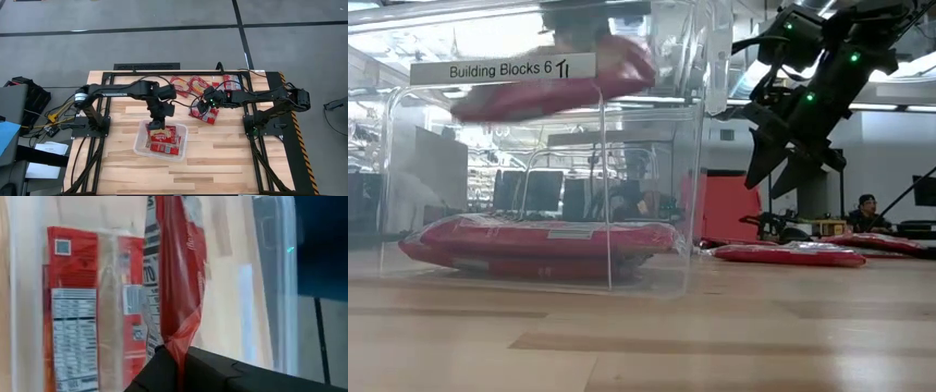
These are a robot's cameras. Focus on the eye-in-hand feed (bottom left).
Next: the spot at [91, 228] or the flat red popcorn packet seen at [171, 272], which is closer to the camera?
the flat red popcorn packet seen at [171, 272]
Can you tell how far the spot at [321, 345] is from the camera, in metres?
1.928 m
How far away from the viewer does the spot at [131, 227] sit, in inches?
12.2 in
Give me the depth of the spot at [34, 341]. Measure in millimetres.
244 mm
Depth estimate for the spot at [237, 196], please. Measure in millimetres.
414 mm
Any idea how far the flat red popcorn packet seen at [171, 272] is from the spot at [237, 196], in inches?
13.9 in
